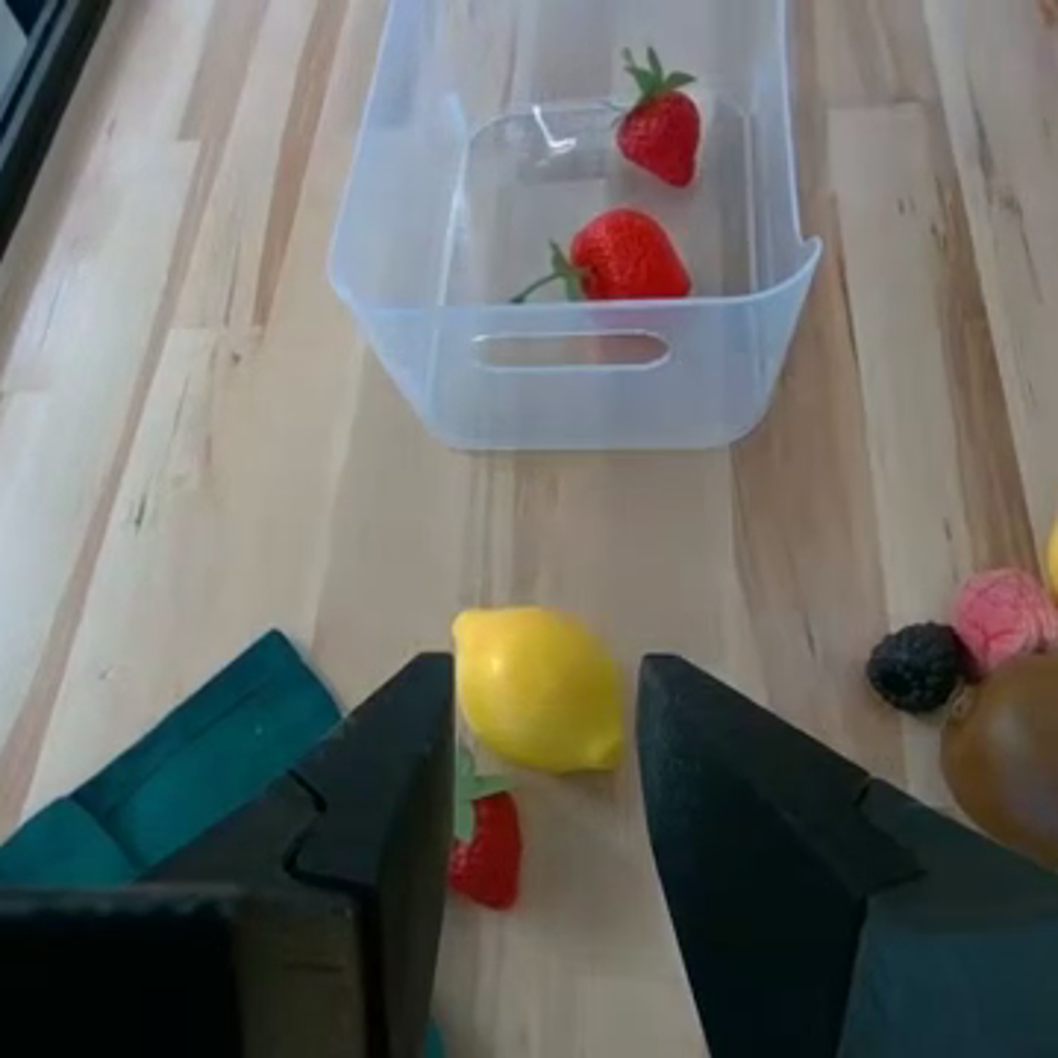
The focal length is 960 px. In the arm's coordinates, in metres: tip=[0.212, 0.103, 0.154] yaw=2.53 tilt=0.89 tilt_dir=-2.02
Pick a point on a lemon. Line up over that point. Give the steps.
Lemon: at (539, 677)
Where the gripper would land: (644, 924)
Offset right in the picture ≈ -0.021 m
Offset up in the picture ≈ 0.060 m
Picture right, in the arm's axes = (cos(yaw), sin(yaw)) = (cos(2.53), sin(2.53)) = (-0.819, 0.574)
Picture up, in the arm's axes = (-sin(yaw), cos(yaw)) = (-0.574, -0.819)
Move = offset right · picture right + offset up · picture up = -0.021 · (-0.819, 0.574) + 0.060 · (-0.574, -0.819) = (-0.017, -0.061) m
Goal = tip + move = (0.212, 0.103) + (-0.017, -0.061) = (0.195, 0.042) m
Length of the move = √((-0.017)² + (-0.061)²) = 0.063 m
Lined up before the move (within 0.02 m)? 0.063 ≥ 0.02, so no
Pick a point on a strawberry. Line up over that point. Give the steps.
Strawberry: at (656, 136)
Where the gripper would land: (644, 924)
Offset right in the picture ≈ 0.031 m
Offset up in the picture ≈ 0.278 m
Picture right, in the arm's axes = (cos(yaw), sin(yaw)) = (cos(2.53), sin(2.53)) = (-0.819, 0.574)
Picture up, in the arm's axes = (-sin(yaw), cos(yaw)) = (-0.574, -0.819)
Move = offset right · picture right + offset up · picture up = 0.031 · (-0.819, 0.574) + 0.278 · (-0.574, -0.819) = (-0.185, -0.210) m
Goal = tip + move = (0.212, 0.103) + (-0.185, -0.210) = (0.027, -0.107) m
Length of the move = √((-0.185)² + (-0.210)²) = 0.280 m
Lined up before the move (within 0.02 m)? 0.280 ≥ 0.02, so no
